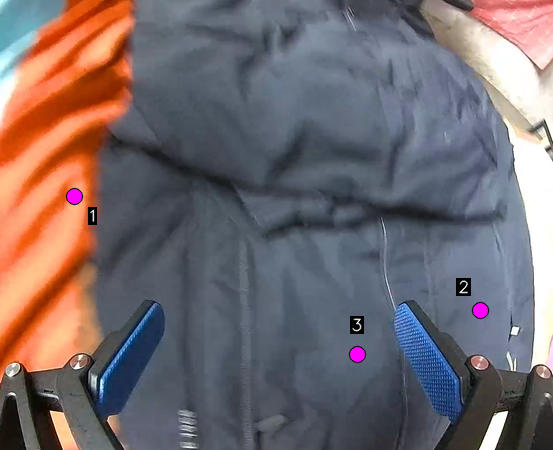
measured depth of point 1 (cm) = 19
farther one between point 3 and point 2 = point 2
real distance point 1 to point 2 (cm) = 43
